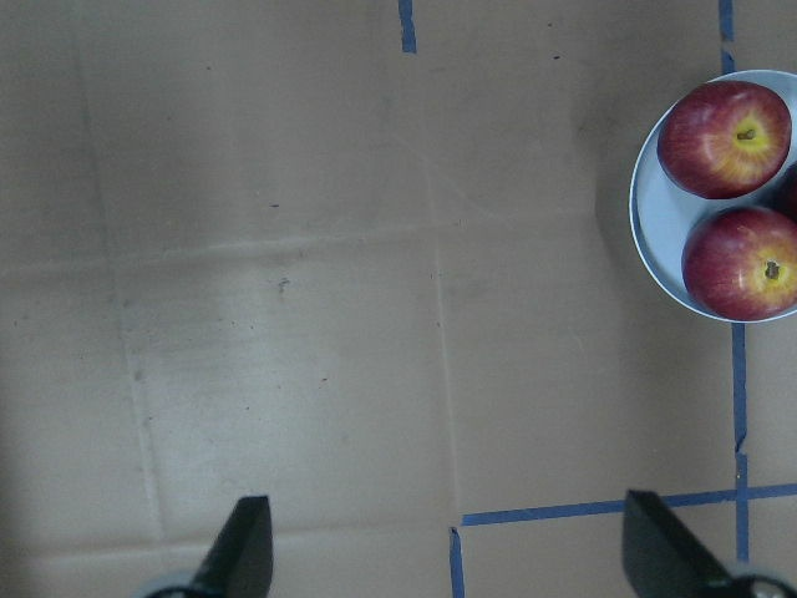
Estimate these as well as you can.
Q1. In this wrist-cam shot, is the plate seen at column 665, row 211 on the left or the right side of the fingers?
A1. Right

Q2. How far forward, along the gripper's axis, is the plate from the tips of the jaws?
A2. 28.9cm

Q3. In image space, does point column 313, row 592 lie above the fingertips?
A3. No

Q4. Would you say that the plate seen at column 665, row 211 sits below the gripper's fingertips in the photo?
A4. No

